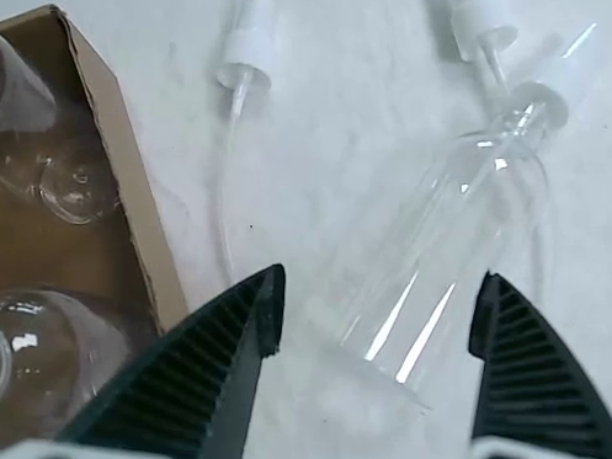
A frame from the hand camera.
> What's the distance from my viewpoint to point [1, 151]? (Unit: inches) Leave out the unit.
7.1
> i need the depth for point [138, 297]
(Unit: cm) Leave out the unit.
23.2
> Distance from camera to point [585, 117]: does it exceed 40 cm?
no
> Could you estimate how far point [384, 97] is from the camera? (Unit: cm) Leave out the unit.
25.0
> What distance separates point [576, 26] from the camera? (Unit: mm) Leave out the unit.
250
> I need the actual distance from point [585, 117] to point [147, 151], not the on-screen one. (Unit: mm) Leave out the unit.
194
